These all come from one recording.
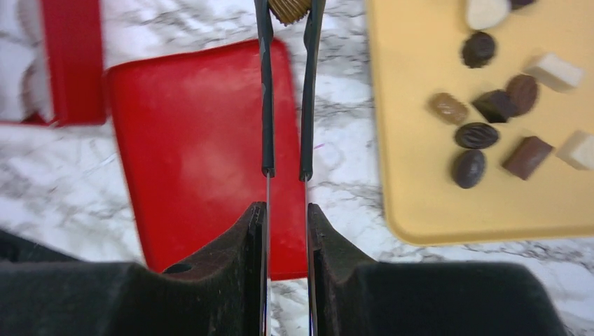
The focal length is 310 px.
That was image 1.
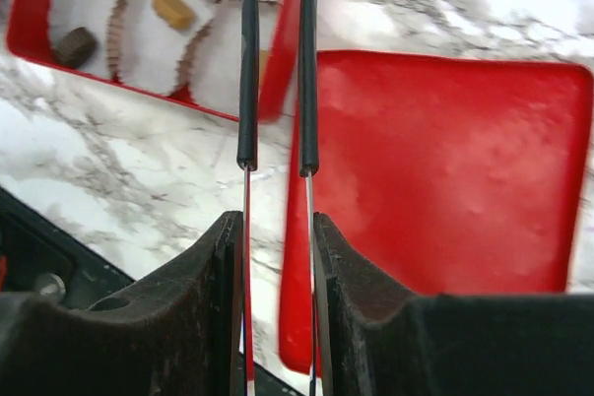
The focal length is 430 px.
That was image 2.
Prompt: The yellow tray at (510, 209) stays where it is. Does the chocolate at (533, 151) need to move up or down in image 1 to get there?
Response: Down

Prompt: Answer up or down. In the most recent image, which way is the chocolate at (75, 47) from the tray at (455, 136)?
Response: Up

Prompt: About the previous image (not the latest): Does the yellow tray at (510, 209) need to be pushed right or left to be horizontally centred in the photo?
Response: Left

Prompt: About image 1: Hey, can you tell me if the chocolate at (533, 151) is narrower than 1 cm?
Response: No

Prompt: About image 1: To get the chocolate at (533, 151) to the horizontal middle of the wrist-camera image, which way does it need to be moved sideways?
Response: Left

